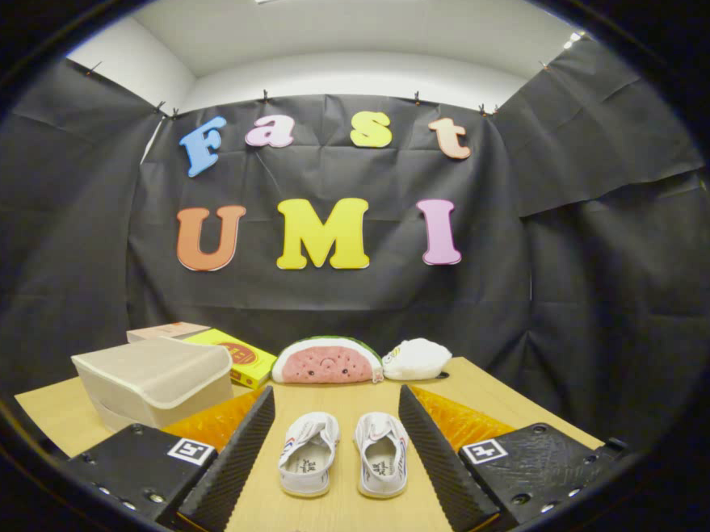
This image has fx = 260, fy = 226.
- Which is closer: the wooden table at <467, 382>, point <264, 329>? Use a full sentence.
- Of the wooden table at <467, 382> and point <264, 329>, the lower depth value goes to the wooden table at <467, 382>.
- What distance separates the yellow box at <241, 362> from the camera? Report lengths in cm. Roughly is fine. Use a full sentence.
- The image puts the yellow box at <241, 362> at a depth of 62 cm.
- Which has the lower depth value, the flat pinkish box at <168, 331> or the storage box at <156, 382>? Use a full sentence.
- Between the flat pinkish box at <168, 331> and the storage box at <156, 382>, the one more in the foreground is the storage box.
- camera to the small white plush at <417, 358> distance pls
Report lengths in cm. Roughly is fine. Use a full sentence.
- The small white plush at <417, 358> lies at roughly 63 cm from the camera.
- Let me check the distance from the wooden table at <467, 382> to the storage box at <156, 382>. Report lengths in cm. Roughly is fine. Use a full sentence.
- Between the wooden table at <467, 382> and the storage box at <156, 382>, the distance is 71 cm.
- How distant is the watermelon plush at <327, 361> from the small white plush at <417, 358>? Report lengths in cm. Roughly is fine. Reply in plain English.
- Straight-line distance, the small white plush at <417, 358> to the watermelon plush at <327, 361>: 24 cm.
